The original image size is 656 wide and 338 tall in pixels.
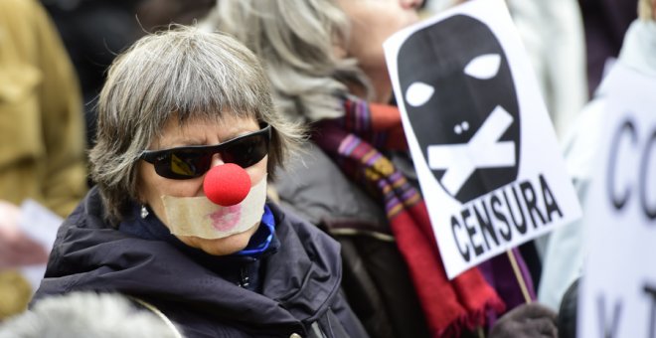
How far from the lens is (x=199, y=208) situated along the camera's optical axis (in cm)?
461

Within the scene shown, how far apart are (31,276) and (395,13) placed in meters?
1.37

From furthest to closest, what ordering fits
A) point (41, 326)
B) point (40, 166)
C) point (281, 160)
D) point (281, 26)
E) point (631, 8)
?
point (631, 8) > point (40, 166) > point (281, 26) > point (281, 160) > point (41, 326)

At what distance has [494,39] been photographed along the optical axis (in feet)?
19.7

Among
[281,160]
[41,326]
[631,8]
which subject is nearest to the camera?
[41,326]

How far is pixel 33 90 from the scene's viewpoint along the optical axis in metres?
7.90

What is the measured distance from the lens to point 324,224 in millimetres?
6086

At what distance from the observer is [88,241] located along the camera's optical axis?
4.67 metres

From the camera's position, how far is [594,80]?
1037 cm

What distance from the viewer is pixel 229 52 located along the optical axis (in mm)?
4906

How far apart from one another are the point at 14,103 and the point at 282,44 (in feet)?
4.59

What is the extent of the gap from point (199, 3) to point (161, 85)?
15.4ft

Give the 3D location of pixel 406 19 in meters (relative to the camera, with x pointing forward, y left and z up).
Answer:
(6.99, -0.24, 0.46)

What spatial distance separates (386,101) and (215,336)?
2.63m

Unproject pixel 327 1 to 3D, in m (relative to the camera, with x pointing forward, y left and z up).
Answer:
(6.81, 0.00, 0.51)

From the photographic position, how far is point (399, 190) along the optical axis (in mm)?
6418

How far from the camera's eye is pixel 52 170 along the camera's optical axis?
8125mm

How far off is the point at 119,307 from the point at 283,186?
2.66 m

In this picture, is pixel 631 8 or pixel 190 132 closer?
pixel 190 132

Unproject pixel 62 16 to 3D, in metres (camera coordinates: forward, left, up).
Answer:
(9.43, 1.12, 0.64)

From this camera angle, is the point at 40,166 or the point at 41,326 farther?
the point at 40,166

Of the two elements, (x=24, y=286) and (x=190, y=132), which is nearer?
(x=190, y=132)

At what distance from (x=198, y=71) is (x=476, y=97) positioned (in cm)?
150
